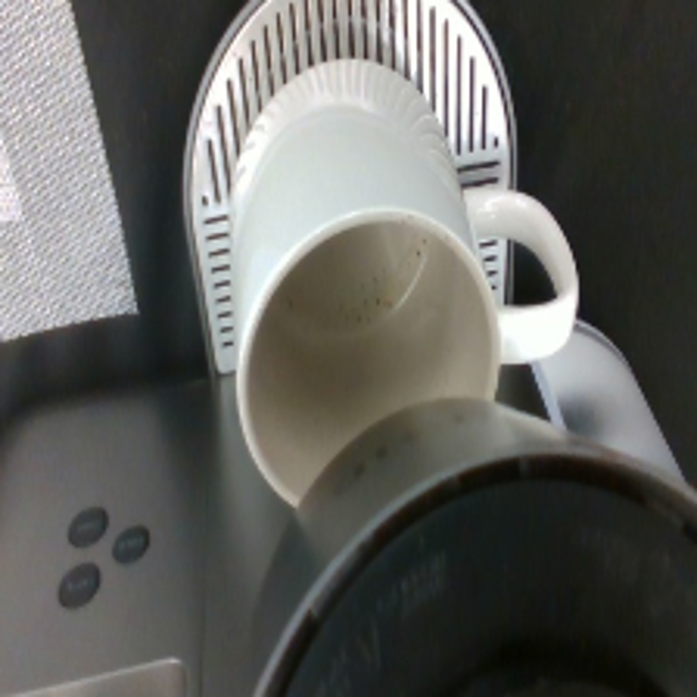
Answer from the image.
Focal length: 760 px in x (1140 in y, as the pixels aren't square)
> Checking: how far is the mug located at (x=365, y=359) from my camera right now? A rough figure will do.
From where the picture was taken, the mug located at (x=365, y=359) is about 0.35 m away.
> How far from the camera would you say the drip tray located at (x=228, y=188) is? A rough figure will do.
The drip tray located at (x=228, y=188) is at a depth of 0.33 m.
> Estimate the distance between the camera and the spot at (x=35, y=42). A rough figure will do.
The depth at the spot at (x=35, y=42) is 0.32 m.
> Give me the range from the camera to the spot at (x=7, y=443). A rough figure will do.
From the look of it, the spot at (x=7, y=443) is 0.37 m from the camera.
